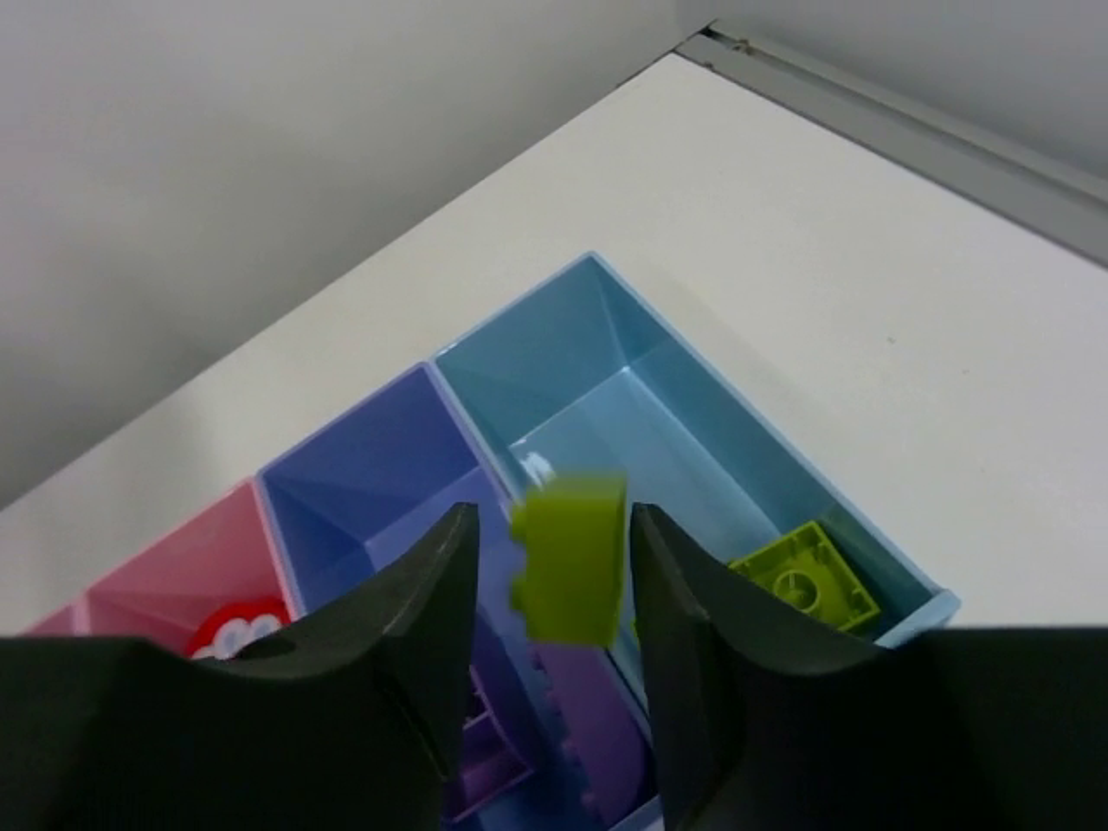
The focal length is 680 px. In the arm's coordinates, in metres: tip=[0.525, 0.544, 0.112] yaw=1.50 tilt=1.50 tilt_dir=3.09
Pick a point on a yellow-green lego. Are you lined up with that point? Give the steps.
Yellow-green lego: at (572, 523)
Spot straight below the gripper: (553, 523)
Error right in the image ≈ 0.005 m
Error up in the image ≈ -0.005 m
Image right, in the arm's axes = (cos(yaw), sin(yaw)) = (cos(1.50), sin(1.50)) = (0.071, 0.997)
Image up, in the arm's axes = (-sin(yaw), cos(yaw)) = (-0.997, 0.071)
Move = error right * image right + error up * image up = 0.005 * (0.071, 0.997) + (-0.005) * (-0.997, 0.071) = (0.005, 0.005) m
New position = tip + move = (0.525, 0.544) + (0.005, 0.005) = (0.530, 0.549) m
Length of the move = sqrt(0.005^2 + 0.005^2) = 0.007 m
Lined up (within 0.02 m)? 0.007 < 0.02, so yes
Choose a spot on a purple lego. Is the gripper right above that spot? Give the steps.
Purple lego: at (606, 743)
Spot straight below the gripper: (553, 523)
Error right in the image ≈ -0.009 m (measured in the arm's xy plane; from this camera angle, the point appears right of the landing spot)
Error up in the image ≈ -0.029 m
Image right, in the arm's axes = (cos(yaw), sin(yaw)) = (cos(1.50), sin(1.50)) = (0.071, 0.997)
Image up, in the arm's axes = (-sin(yaw), cos(yaw)) = (-0.997, 0.071)
Move = error right * image right + error up * image up = -0.009 * (0.071, 0.997) + (-0.029) * (-0.997, 0.071) = (0.028, -0.011) m
New position = tip + move = (0.525, 0.544) + (0.028, -0.011) = (0.553, 0.533) m
Length of the move = sqrt(0.028^2 + (-0.011)^2) = 0.030 m
Lined up (within 0.02 m)? 0.030 >= 0.02, so no
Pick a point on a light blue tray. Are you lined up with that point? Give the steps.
Light blue tray: at (575, 381)
Spot straight below the gripper: (553, 523)
Error right in the image ≈ -0.017 m (measured in the arm's xy plane; from this camera angle, the point appears right of the landing spot)
Error up in the image ≈ 0.118 m
Image right, in the arm's axes = (cos(yaw), sin(yaw)) = (cos(1.50), sin(1.50)) = (0.071, 0.997)
Image up, in the arm's axes = (-sin(yaw), cos(yaw)) = (-0.997, 0.071)
Move = error right * image right + error up * image up = -0.017 * (0.071, 0.997) + 0.118 * (-0.997, 0.071) = (-0.119, -0.009) m
New position = tip + move = (0.525, 0.544) + (-0.119, -0.009) = (0.406, 0.535) m
Length of the move = sqrt((-0.119)^2 + (-0.009)^2) = 0.119 m
Lined up (within 0.02 m)? 0.119 >= 0.02, so no
